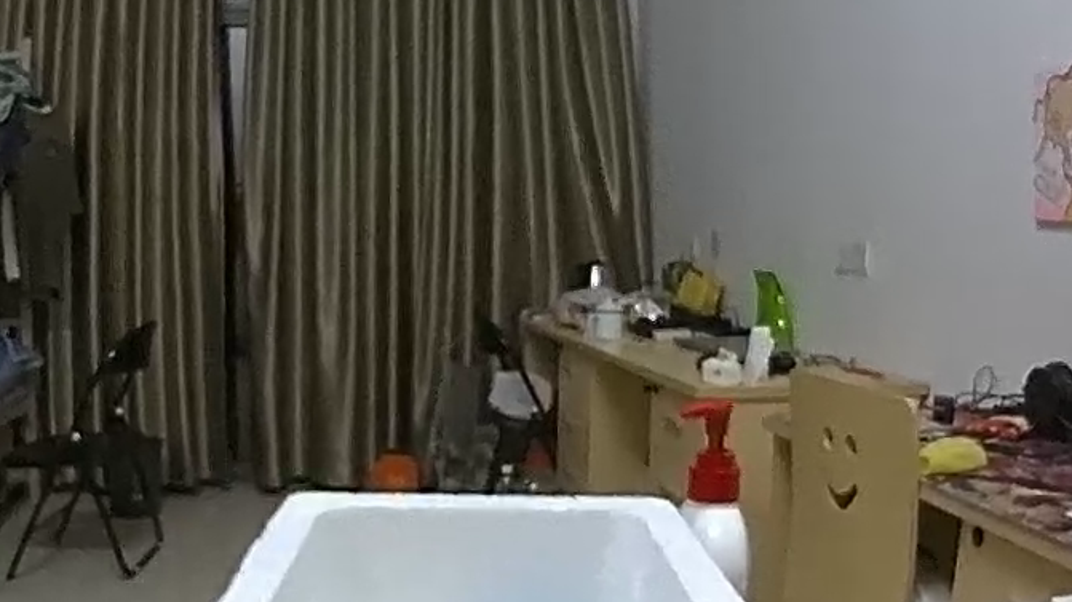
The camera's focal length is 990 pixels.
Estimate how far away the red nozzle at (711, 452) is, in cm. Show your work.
True size ≈ 5.2 cm
Opposite edges: (709, 401), (713, 503)
Size in pixels = sqrt((713 - 709)^2 + (503 - 401)^2) = 102 px
Distance from the camera = focal length * true size / size in pixels = 990 * 5.2 / 102 = 50.5 cm
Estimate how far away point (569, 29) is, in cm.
385.2
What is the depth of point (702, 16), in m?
3.25
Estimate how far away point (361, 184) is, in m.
3.86
